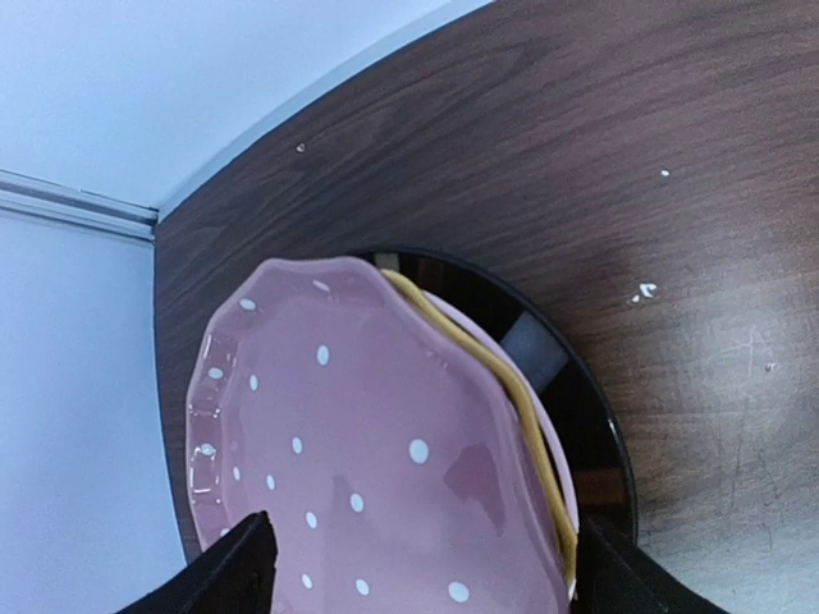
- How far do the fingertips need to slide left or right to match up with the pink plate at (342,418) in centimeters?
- Should be 2.8 cm left.
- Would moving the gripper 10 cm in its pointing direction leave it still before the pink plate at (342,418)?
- no
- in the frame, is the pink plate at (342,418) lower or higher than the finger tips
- The pink plate at (342,418) is higher in the frame.
